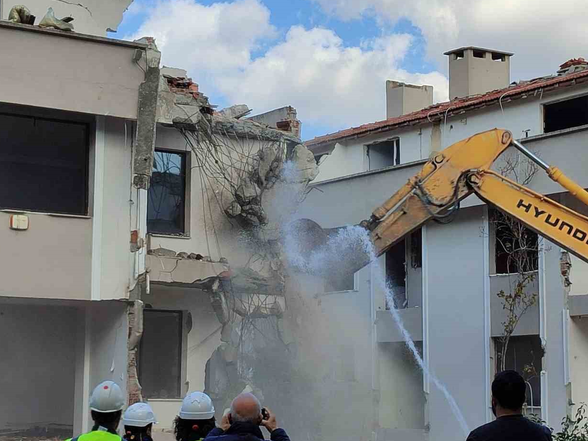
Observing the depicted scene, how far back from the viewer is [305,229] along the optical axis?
19.5 m

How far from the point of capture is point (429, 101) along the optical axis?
33.4 m

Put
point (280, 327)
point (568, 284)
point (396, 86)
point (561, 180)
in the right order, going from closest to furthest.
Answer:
point (561, 180) < point (280, 327) < point (568, 284) < point (396, 86)

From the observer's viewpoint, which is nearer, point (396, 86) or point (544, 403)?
point (544, 403)

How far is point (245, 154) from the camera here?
19.5 metres

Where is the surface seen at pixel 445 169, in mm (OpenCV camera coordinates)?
(2225, -742, 16941)

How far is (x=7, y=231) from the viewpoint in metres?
16.7

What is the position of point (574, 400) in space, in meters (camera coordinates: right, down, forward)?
(5.89, 3.76, 24.25)

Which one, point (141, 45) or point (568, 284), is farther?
point (568, 284)

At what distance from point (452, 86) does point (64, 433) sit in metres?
16.1

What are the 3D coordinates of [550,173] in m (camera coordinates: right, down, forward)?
(3.59, -0.65, 16.15)

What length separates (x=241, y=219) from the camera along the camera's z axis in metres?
19.1

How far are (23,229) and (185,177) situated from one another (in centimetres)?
320

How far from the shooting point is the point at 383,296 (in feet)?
98.0

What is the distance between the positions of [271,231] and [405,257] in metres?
10.3

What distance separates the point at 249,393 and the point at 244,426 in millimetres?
226

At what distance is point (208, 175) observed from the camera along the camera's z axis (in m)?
19.1

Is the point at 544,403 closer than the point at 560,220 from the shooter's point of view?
No

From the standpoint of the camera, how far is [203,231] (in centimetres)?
1891

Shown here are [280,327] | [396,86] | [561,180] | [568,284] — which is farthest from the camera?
[396,86]

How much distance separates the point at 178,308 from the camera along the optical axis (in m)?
19.0

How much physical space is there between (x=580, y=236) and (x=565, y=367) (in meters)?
8.46

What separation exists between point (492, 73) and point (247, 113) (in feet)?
39.1
